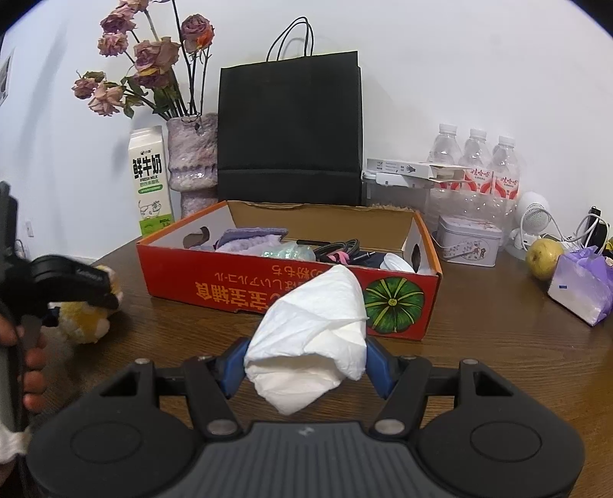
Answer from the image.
Tell which is farther away: pixel column 543, row 277 or pixel column 384, row 82. pixel column 384, row 82
Please tell me the depth of pixel column 512, row 237 as seen from the camera. 45.2 cm
Looking at this photo, what's the depth of pixel column 209, row 142? 46.1 cm
Distance from pixel column 493, row 226 to pixel column 209, row 142? 51.9 cm
depth from camera for pixel column 463, row 180 38.9 cm
At what distance from the camera does pixel column 493, row 226 appear? 39.2 cm
How far is pixel column 384, row 82 located from pixel column 463, row 180? 23.8 cm
